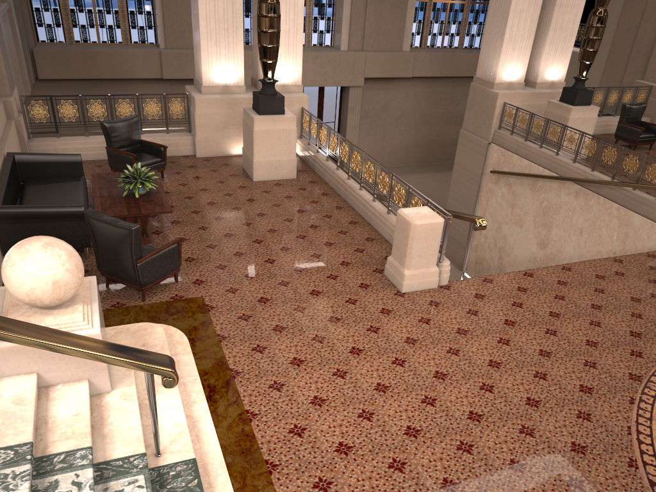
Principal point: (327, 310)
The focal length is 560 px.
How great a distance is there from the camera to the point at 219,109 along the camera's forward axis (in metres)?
9.31

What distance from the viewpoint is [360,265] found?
6581 millimetres

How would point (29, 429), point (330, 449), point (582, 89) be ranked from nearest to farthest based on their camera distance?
point (29, 429) → point (330, 449) → point (582, 89)

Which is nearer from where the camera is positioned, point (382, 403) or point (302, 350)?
point (382, 403)

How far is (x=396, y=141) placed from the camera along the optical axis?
18983 mm

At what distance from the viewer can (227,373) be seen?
4.77m

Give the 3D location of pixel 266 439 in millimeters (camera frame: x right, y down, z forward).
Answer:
(-454, 948, 4146)

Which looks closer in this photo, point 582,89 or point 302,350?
point 302,350

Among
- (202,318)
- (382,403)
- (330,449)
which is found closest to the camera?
(330,449)

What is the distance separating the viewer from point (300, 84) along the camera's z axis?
985cm

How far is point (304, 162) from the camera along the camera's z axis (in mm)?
9694

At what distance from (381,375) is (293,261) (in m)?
2.21

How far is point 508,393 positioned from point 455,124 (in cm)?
1660

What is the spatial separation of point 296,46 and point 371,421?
7.43 metres

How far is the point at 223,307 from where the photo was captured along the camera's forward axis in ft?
18.5

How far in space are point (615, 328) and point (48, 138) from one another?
8.57 metres

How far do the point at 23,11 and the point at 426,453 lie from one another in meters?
14.6

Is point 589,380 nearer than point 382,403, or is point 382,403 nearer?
point 382,403

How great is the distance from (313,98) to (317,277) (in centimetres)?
1236

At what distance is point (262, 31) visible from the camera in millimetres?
7913

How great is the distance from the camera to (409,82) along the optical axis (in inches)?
712

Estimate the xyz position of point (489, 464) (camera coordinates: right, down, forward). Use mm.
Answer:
(1164, 1108, 4078)

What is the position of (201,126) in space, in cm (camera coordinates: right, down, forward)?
(-209, -305, 934)
